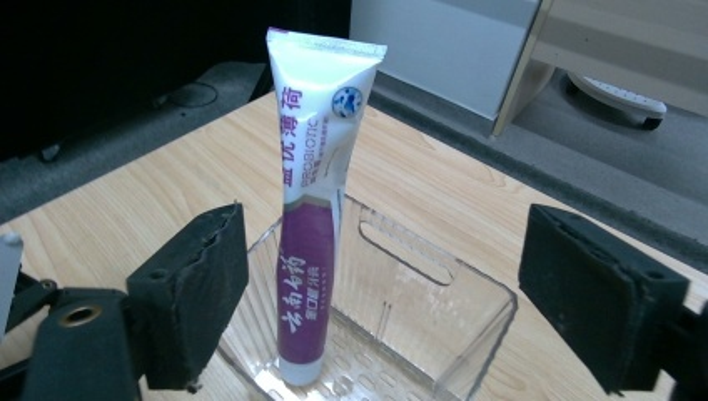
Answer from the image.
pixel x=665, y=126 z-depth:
150.4cm
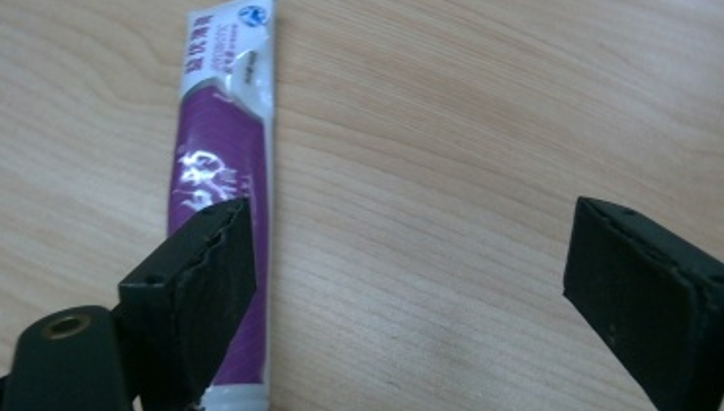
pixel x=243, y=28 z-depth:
18.6cm
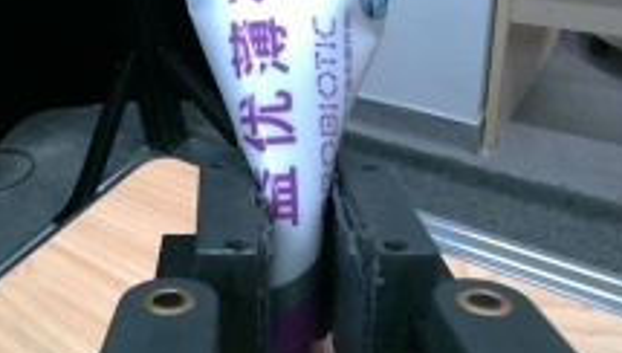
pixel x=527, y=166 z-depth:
146.8cm
